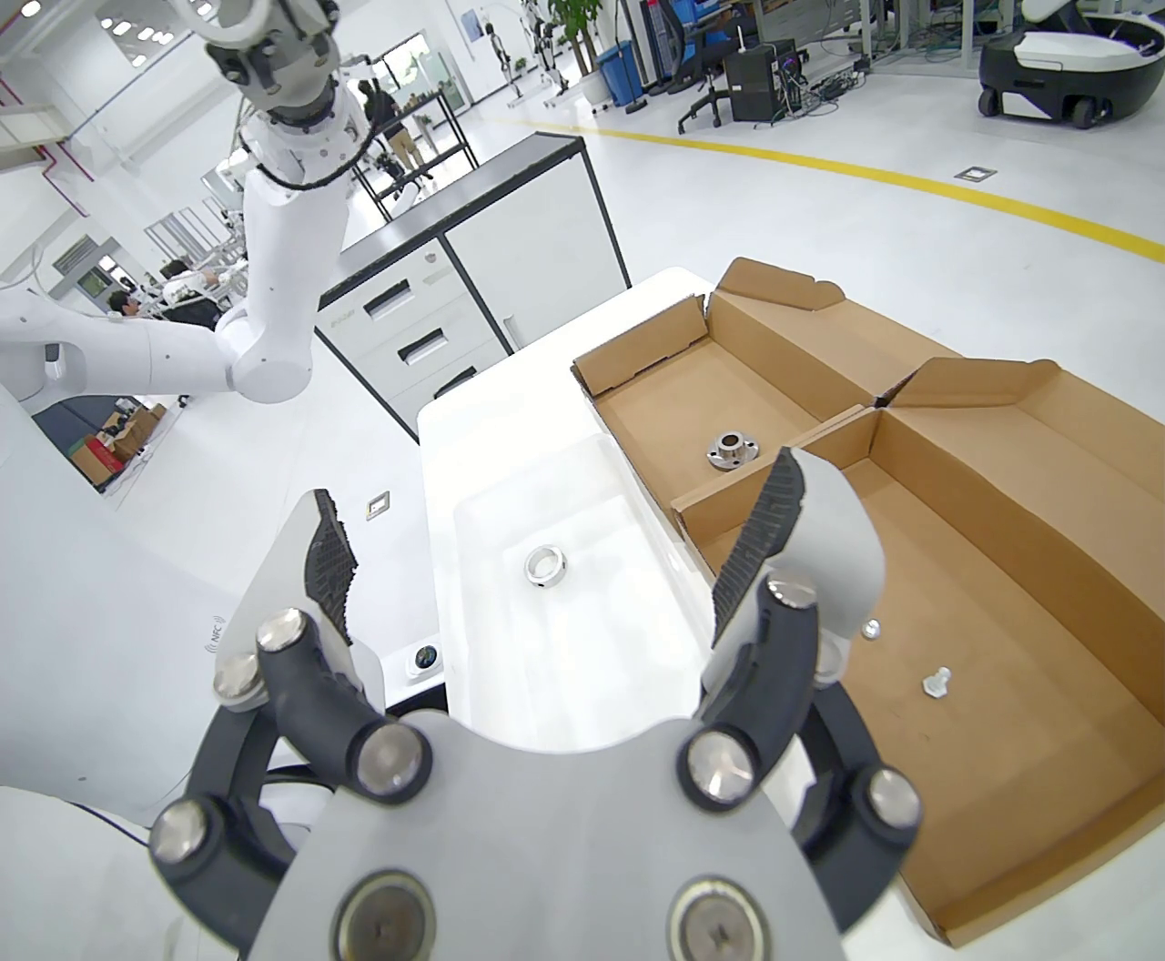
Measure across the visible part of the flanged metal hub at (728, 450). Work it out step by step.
True size ≈ 5.3 cm
Endpoints: (709, 461), (751, 439)
Size in the image = √((751 − 709)² + (461 − 439)²) = 47 px
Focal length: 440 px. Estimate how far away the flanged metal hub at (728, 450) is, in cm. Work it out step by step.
Distance = focal length × true size / size in the image = 440 × 5.3 / 47 = 49.6 cm
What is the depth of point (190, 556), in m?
2.20
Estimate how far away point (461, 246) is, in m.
0.98
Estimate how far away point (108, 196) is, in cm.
450.4
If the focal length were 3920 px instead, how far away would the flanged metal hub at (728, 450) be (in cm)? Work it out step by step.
Distance = focal length × true size / size in the image = 3920 × 5.3 / 47 = 442.0 cm
